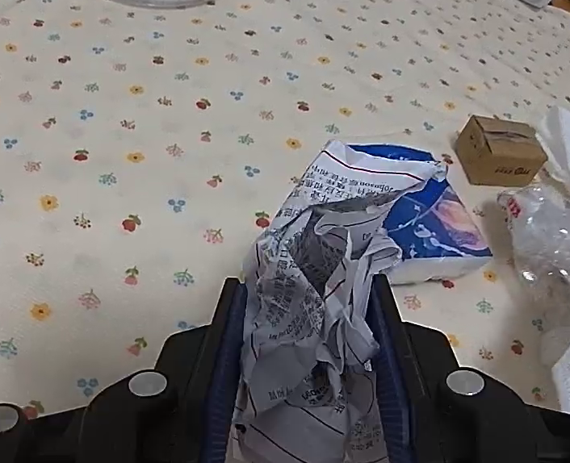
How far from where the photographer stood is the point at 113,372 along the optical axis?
0.529 feet

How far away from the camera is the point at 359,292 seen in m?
0.11

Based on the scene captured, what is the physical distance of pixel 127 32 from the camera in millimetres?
282

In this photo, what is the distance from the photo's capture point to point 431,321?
0.21 metres

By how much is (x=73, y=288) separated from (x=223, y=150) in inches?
4.00

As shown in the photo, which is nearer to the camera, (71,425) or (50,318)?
(71,425)

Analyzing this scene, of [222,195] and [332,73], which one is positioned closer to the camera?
[222,195]

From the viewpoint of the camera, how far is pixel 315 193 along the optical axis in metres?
0.12

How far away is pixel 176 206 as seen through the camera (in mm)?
211

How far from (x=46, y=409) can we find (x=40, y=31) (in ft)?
0.75

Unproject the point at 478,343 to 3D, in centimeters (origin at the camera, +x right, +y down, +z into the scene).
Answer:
(8.4, 5.1, 20.4)

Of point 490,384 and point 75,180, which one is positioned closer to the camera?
point 490,384

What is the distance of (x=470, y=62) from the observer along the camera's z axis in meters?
0.37

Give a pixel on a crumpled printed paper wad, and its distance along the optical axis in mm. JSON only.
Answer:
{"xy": [312, 336], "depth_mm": 101}

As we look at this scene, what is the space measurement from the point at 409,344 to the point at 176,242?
131 millimetres

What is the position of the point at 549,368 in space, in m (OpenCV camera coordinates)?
(0.122, 0.068, 0.203)

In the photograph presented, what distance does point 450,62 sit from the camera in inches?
14.10

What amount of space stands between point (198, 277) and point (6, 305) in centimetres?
7.7
